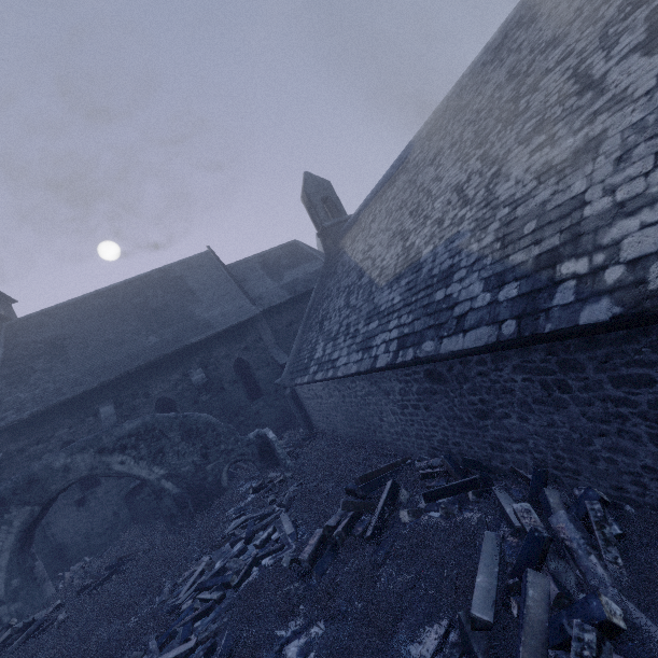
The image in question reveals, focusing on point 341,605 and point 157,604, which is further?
point 157,604

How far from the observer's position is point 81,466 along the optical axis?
12.5m

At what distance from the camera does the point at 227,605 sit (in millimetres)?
6642

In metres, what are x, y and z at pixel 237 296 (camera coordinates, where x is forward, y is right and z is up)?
(20.91, -5.56, 1.97)

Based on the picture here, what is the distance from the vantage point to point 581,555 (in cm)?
391

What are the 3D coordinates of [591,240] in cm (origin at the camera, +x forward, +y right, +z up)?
(403, 305, 103)

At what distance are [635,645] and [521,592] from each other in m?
0.92

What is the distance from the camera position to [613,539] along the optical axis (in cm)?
394

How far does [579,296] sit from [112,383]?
19198mm

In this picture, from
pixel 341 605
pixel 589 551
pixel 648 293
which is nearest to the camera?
pixel 648 293

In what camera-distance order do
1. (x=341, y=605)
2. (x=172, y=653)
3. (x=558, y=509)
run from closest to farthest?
(x=558, y=509), (x=341, y=605), (x=172, y=653)

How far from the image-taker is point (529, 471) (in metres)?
5.65

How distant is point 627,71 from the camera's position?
177 inches

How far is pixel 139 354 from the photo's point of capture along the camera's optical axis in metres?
17.9

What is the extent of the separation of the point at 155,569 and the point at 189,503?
3055 millimetres

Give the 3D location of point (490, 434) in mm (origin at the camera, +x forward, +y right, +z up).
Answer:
(6082, 2851, -1861)

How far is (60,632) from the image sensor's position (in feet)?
29.9

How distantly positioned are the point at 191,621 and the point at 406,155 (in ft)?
49.3

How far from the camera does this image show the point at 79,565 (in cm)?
1362

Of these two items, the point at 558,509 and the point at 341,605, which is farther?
the point at 341,605

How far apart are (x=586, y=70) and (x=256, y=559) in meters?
11.3

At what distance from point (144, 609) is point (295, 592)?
510cm

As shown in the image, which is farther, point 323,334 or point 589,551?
point 323,334
